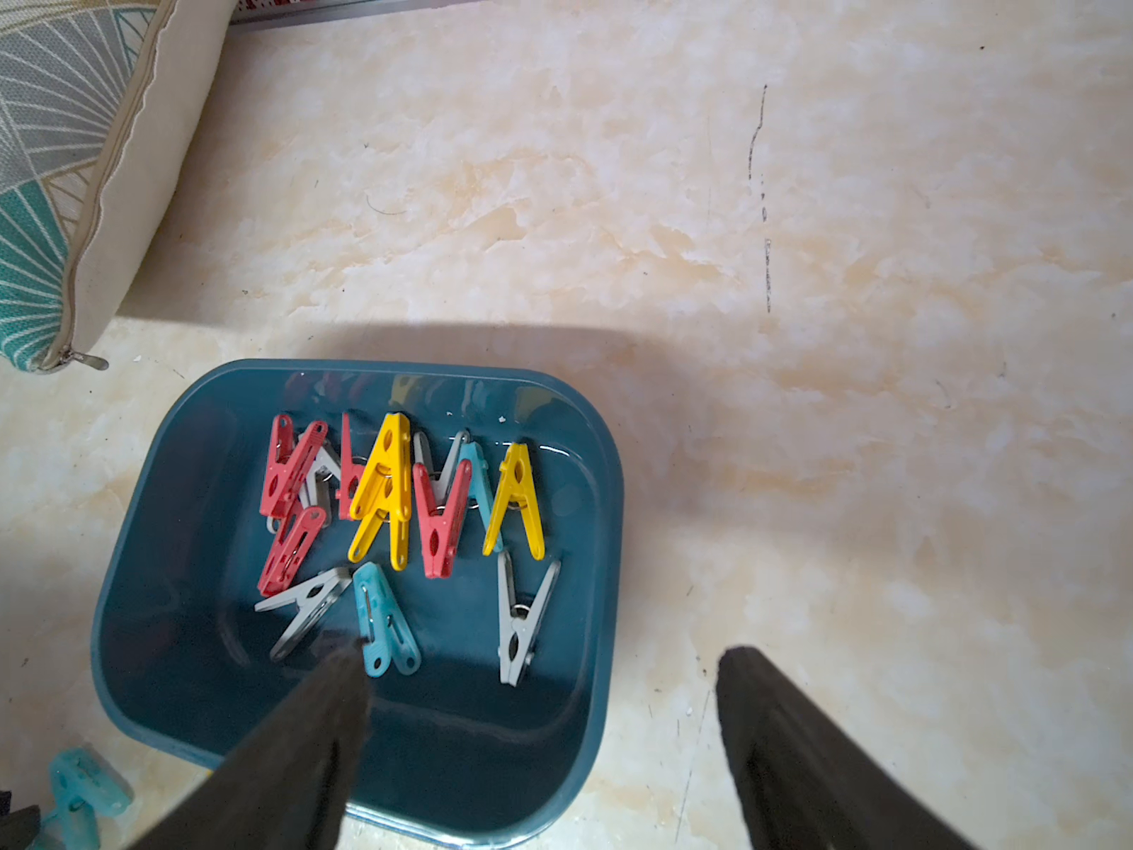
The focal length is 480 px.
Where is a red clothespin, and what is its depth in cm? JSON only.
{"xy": [302, 523], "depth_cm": 26.5}
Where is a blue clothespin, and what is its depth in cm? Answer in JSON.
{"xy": [386, 635], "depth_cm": 23.9}
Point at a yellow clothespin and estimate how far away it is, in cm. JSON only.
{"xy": [514, 473], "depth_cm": 25.1}
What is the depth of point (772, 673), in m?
0.083
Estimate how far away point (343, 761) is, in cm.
8.7
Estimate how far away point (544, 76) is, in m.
0.344
